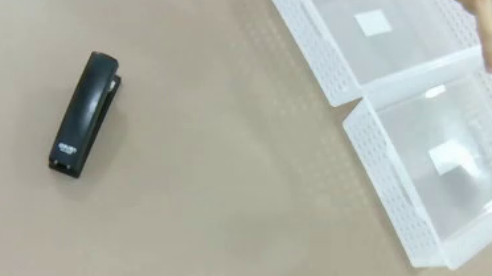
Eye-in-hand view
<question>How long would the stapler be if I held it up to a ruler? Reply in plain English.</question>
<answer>Best guess, 0.120 m.</answer>
